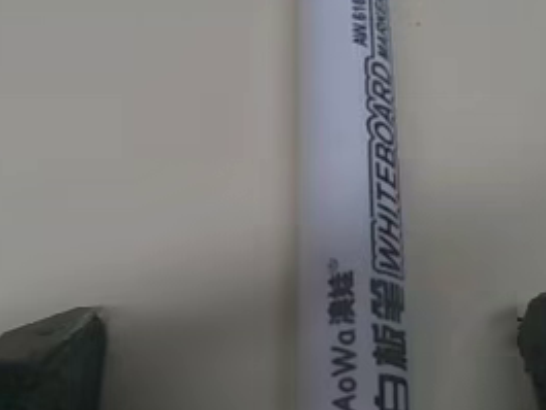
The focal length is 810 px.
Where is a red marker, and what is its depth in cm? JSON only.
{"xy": [357, 219], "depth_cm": 10.2}
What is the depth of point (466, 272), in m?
0.113
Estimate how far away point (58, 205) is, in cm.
11.6
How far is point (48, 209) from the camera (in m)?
0.116
